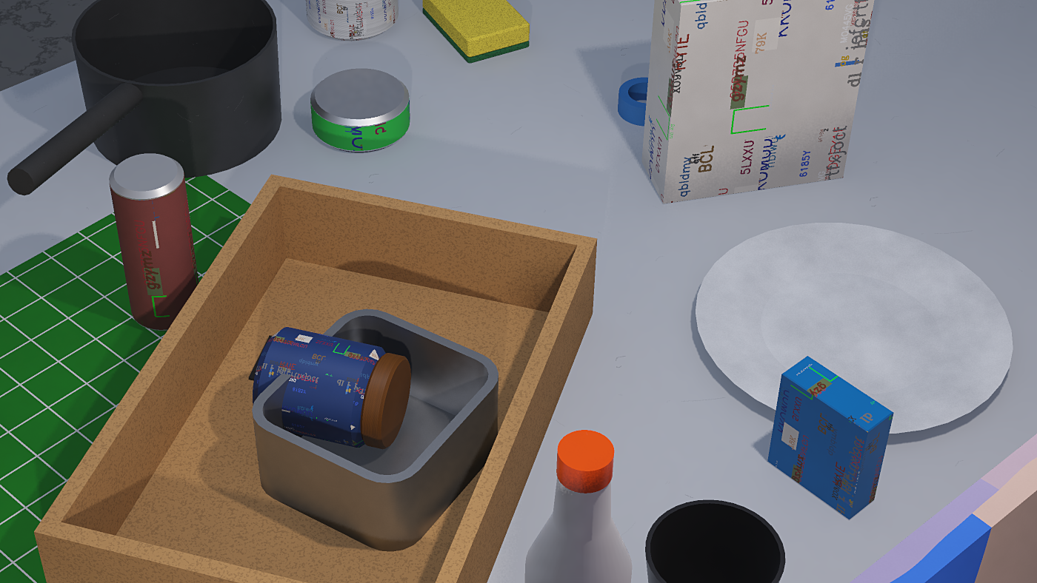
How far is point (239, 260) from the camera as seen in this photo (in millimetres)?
1285

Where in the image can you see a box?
(829,436)

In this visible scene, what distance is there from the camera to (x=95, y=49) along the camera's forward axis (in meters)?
1.51

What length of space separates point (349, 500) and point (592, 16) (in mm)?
684

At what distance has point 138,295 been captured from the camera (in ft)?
4.26

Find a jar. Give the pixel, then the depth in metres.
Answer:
[336, 388], 1.180 metres

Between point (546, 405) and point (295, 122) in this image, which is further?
point (295, 122)

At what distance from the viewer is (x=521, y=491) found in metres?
1.20

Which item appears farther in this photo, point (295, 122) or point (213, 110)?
point (295, 122)

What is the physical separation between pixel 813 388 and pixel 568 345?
193 millimetres

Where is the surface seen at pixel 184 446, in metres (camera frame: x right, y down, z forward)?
(-0.235, 0.109, 1.227)

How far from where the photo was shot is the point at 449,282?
1350 millimetres

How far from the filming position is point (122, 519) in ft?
3.84

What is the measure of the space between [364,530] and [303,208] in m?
0.30

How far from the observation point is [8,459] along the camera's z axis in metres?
1.22

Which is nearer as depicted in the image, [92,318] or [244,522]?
[244,522]

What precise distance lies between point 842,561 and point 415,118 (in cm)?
58.7

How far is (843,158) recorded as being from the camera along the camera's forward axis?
1466 millimetres

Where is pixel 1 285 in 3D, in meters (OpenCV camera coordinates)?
(-0.402, -0.005, 1.357)
